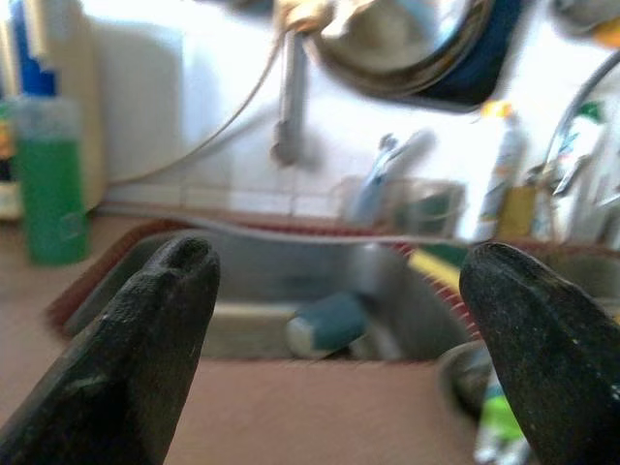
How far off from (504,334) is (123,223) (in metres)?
0.556

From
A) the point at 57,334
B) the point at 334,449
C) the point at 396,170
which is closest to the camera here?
the point at 334,449

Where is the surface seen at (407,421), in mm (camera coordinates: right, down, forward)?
(62, 126, 257)

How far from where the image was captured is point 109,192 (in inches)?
24.54

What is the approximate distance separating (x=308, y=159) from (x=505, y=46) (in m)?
0.343

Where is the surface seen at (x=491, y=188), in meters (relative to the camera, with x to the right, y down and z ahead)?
(0.276, -0.064, 0.603)

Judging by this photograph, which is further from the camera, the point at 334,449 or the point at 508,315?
the point at 334,449

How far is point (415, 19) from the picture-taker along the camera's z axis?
0.523 m

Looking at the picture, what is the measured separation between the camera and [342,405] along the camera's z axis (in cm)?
26.7

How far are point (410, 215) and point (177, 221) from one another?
1.136 feet

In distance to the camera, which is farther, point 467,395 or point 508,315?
point 467,395

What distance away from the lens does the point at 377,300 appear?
61.4 centimetres

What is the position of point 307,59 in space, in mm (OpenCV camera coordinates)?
(-8, -260, 596)

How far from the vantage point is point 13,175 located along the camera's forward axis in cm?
44.2

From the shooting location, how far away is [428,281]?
494mm

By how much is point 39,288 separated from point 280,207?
1.236 feet

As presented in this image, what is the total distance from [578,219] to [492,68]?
1.026ft

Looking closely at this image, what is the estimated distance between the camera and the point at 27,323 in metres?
0.315

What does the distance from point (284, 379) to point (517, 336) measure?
0.233 meters

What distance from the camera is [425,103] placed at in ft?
2.057

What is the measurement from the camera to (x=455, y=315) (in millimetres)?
428

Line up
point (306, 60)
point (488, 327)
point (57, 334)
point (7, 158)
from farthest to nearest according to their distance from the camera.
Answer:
point (306, 60) → point (7, 158) → point (57, 334) → point (488, 327)
